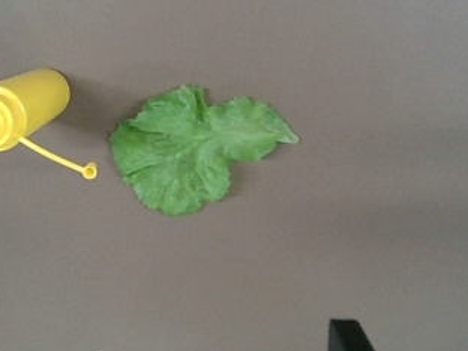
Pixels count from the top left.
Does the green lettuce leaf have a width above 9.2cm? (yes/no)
Yes.
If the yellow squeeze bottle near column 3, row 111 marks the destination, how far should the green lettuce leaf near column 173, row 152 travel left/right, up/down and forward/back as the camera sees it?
Left by 11cm, up by 4cm and back by 14cm.
